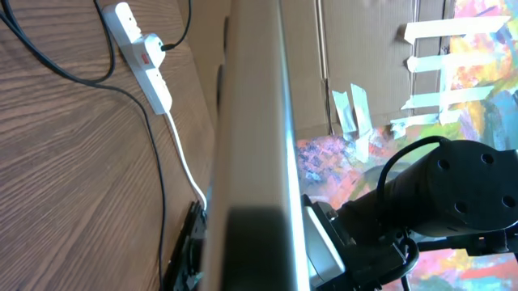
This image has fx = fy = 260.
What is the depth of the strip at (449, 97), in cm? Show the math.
Actual size ≈ 31.4 cm
Edge pixels: (406, 103), (489, 92)
Apparent size = √((489 - 406)² + (103 - 92)²) = 84 px
Depth = focal length × actual size / apparent size = 260 × 31.4 / 84 = 97.2 cm
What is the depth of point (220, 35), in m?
0.870
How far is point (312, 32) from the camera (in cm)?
86.9
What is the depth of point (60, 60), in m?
0.313
